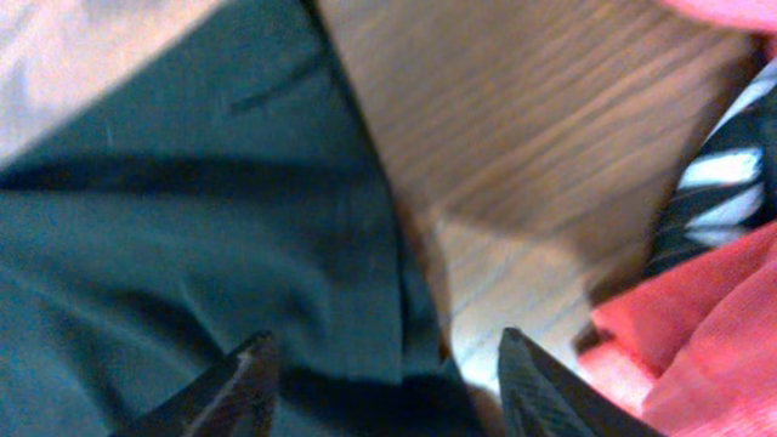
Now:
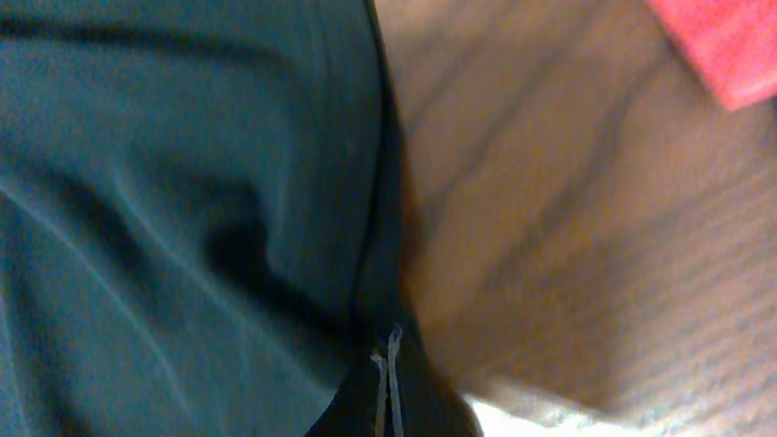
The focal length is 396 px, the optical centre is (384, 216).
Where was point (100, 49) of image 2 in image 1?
[161, 324]
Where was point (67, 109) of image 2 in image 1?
[131, 363]
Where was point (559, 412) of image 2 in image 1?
out of view
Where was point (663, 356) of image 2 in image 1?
out of view
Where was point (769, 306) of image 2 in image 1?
out of view
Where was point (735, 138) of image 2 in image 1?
out of view
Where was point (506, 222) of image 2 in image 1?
out of view
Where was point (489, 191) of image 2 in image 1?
out of view
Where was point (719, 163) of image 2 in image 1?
out of view
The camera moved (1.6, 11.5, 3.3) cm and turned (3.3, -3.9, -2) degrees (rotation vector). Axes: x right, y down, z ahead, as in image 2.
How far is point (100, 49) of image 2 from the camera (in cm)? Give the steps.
In image 1: (161, 324)
Lens distortion: small
With the camera's turn undone = (161, 324) rotated by (-3.3, 3.9, 2) degrees = (188, 337)
Disparity in y = 337 - 49 = 288 px
Pixels from centre = 337 - 216 = 121 px
Depth = (focal length × move down - pixels from centre × move ahead) / disparity = (396 × 11.5 - 121 × 3.3) / 288 = (4554 - 399.3) / 288 = 4154.7 / 288 = 14.4 cm
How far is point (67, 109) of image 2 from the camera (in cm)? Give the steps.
In image 1: (131, 363)
Lens distortion: small
With the camera's turn undone = (131, 363) rotated by (-3.3, 3.9, 2) degrees = (157, 375)
Disparity in y = 375 - 109 = 266 px
Pixels from centre = 375 - 216 = 159 px
Depth = (focal length × move down - pixels from centre × move ahead) / disparity = (396 × 11.5 - 159 × 3.3) / 266 = (4554 - 524.7) / 266 = 4029.3 / 266 = 15.1 cm
